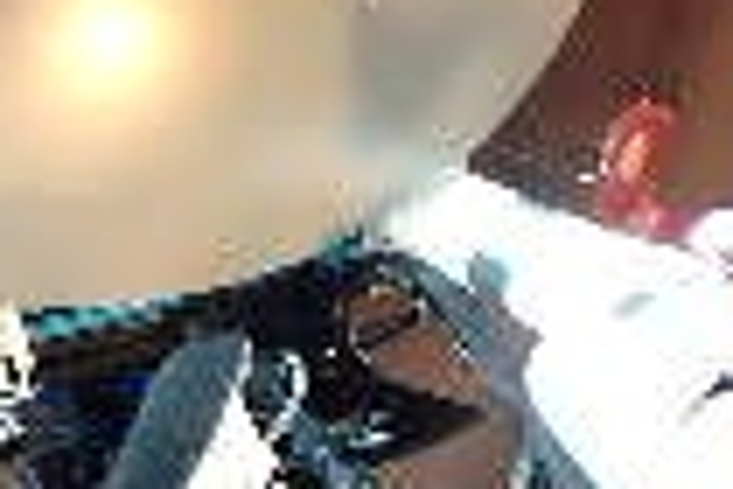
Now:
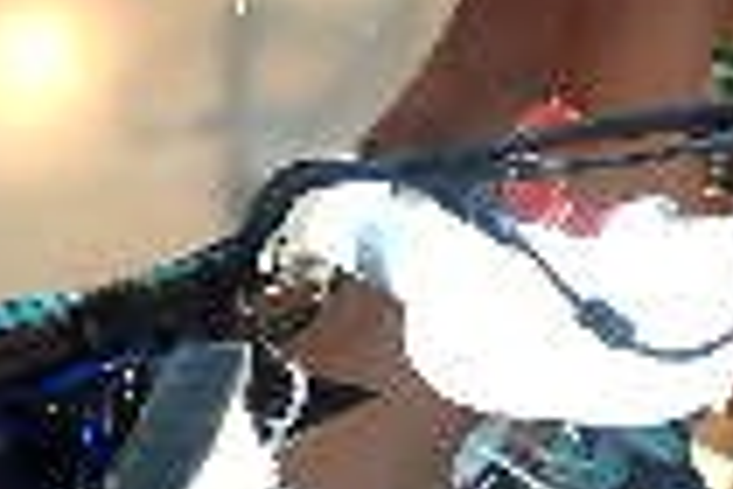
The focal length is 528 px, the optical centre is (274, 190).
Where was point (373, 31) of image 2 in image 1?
[485, 23]
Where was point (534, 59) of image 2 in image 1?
[626, 60]
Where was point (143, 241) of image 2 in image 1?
[245, 241]
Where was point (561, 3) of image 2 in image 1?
out of view
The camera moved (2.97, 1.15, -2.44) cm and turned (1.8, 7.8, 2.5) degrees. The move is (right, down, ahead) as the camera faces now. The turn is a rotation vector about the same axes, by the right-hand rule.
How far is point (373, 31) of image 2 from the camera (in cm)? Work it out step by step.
In image 1: (485, 23)
Lens distortion: too large to triangulate
Estimated depth ≈ 45.5 cm
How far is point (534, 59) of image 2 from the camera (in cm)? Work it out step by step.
In image 1: (626, 60)
Lens distortion: too large to triangulate
Estimated depth ≈ 199.6 cm
